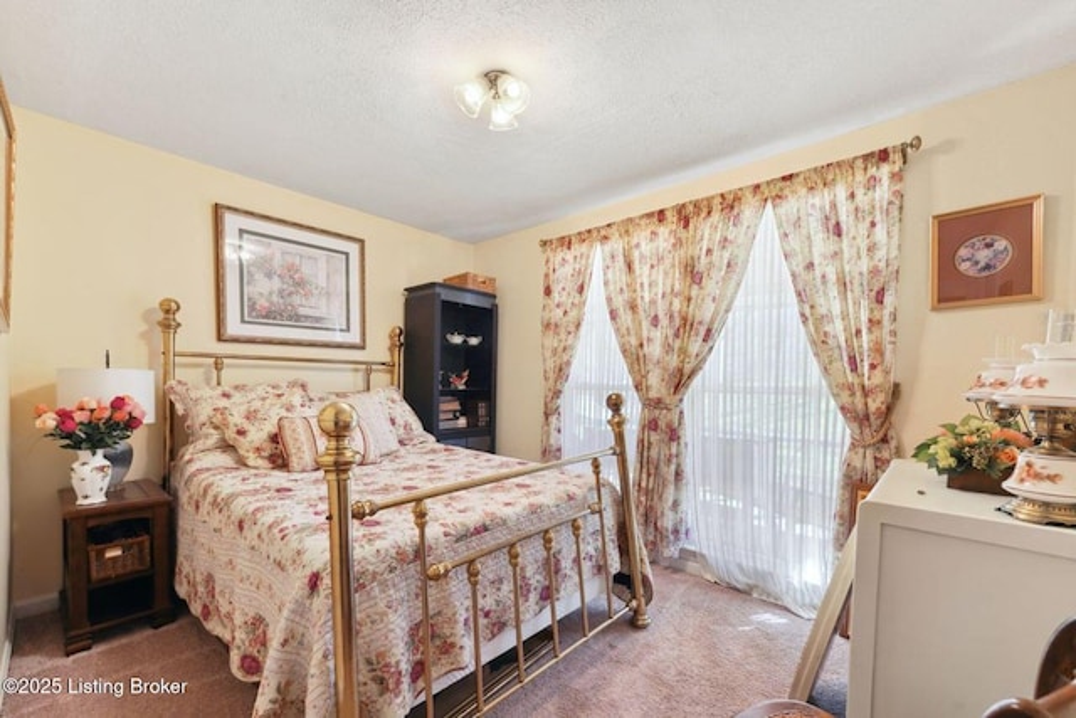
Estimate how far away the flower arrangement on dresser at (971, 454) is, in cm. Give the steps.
Opposite edges: (918, 443), (1004, 492)
Actual span ≈ 27.9 cm
Span in pixels = sqrt((1004 - 918)^2 + (492 - 443)^2) = 99 px
Focal length ≈ 450 px
Depth = focal length * actual span / span in pixels = 450 * 27.9 / 99 = 126.8 cm
